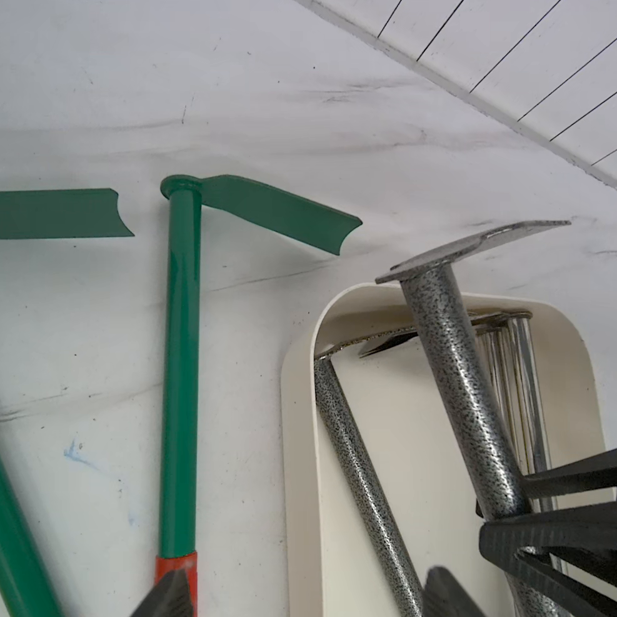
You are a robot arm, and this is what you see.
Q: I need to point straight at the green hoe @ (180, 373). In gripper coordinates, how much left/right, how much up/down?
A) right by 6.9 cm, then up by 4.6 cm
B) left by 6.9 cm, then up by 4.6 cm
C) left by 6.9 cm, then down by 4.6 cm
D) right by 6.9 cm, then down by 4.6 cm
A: C) left by 6.9 cm, then down by 4.6 cm
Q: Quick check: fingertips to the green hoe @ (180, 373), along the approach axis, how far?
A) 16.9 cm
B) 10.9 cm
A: A) 16.9 cm
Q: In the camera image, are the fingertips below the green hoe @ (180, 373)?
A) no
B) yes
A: B) yes
